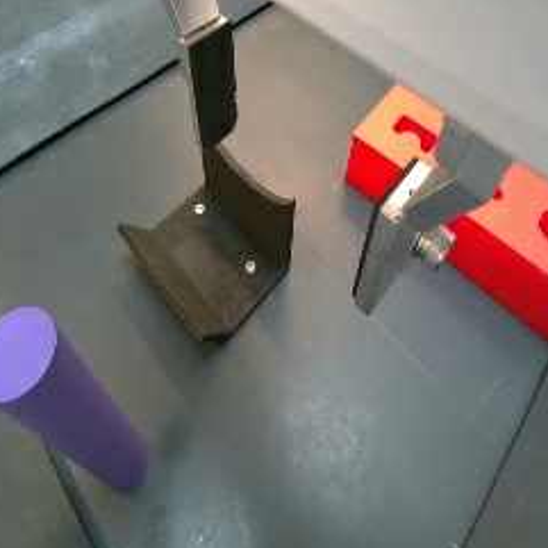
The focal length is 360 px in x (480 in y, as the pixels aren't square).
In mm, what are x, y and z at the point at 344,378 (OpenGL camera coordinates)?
(59, -66, -301)

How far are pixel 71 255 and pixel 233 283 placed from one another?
6.48 inches

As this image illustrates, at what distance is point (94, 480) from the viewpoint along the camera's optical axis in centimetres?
26.2

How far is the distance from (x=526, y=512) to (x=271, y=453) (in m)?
0.174

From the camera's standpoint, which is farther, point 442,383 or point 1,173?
point 1,173

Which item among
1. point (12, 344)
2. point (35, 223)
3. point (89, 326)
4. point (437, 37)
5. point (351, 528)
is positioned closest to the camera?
point (437, 37)

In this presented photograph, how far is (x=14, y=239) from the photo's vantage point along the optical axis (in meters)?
0.353

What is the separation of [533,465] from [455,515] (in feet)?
0.199

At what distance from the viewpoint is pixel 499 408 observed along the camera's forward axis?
29.3 cm

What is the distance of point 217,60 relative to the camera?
5.83 inches

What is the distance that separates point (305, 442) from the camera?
0.278 m

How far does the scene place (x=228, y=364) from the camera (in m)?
0.304

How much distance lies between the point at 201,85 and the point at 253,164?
0.259 metres

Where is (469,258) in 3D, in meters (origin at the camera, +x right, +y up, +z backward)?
(0.184, 0.011, -0.334)

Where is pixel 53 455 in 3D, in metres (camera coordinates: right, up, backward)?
(-0.170, -0.105, -0.269)

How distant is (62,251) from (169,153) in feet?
0.459

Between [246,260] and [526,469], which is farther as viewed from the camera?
[246,260]

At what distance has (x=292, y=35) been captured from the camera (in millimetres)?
522

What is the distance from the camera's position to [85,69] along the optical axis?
1.393 ft

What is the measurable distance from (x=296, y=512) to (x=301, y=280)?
0.151m

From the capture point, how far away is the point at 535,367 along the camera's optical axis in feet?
1.014

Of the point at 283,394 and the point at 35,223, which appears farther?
the point at 35,223

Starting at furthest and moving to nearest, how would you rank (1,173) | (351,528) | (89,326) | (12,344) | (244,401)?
(1,173)
(89,326)
(244,401)
(351,528)
(12,344)
